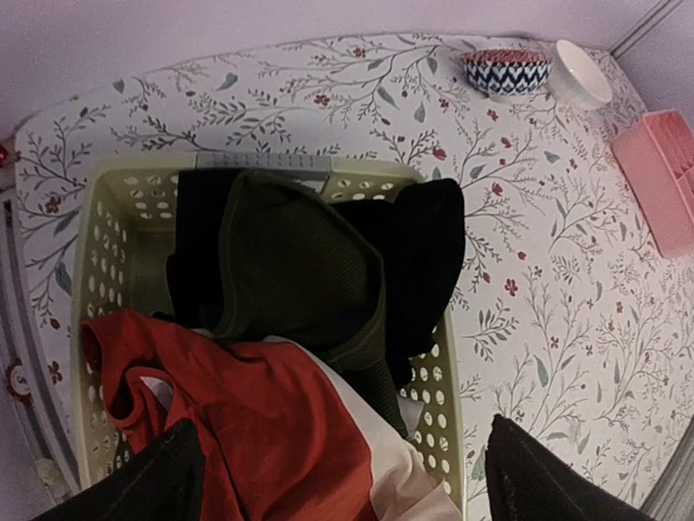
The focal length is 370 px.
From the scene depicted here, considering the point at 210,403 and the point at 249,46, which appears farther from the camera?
the point at 249,46

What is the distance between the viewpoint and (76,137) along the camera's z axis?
25.5 centimetres

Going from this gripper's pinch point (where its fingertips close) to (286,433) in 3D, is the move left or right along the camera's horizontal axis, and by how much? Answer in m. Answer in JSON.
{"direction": "left", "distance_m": 0.030}

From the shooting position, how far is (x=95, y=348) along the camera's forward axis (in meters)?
0.16

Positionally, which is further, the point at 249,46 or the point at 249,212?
the point at 249,46

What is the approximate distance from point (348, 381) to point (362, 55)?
1.107ft

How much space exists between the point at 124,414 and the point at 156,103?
0.26m

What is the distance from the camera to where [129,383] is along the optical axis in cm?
16.8

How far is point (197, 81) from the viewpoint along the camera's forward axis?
0.994 feet

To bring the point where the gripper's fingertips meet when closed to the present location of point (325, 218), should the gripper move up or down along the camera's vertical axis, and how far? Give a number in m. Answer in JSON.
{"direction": "up", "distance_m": 0.071}

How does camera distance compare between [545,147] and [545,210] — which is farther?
[545,147]

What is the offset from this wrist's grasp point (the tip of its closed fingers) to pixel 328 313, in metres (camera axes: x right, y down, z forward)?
(-0.009, -0.022, 0.098)

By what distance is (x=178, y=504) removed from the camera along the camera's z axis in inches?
3.01

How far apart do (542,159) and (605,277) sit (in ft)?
0.56

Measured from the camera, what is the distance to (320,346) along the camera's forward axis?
0.19 m

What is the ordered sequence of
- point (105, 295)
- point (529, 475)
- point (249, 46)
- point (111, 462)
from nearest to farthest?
point (529, 475) → point (111, 462) → point (105, 295) → point (249, 46)

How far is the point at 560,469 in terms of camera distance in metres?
0.06

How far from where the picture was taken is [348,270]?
0.19 m

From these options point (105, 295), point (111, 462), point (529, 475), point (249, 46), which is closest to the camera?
point (529, 475)

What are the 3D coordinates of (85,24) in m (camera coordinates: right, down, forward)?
(-0.208, -0.185, 0.206)

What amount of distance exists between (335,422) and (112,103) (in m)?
0.32

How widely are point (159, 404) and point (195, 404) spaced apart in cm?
2.3

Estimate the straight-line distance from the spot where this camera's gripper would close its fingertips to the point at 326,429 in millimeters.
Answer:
88

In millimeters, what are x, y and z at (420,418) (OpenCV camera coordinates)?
(49, 106, 221)

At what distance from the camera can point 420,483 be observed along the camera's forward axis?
0.607 feet

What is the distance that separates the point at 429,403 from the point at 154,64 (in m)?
0.37

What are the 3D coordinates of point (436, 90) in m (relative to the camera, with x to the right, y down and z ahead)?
(0.105, -0.187, 0.385)
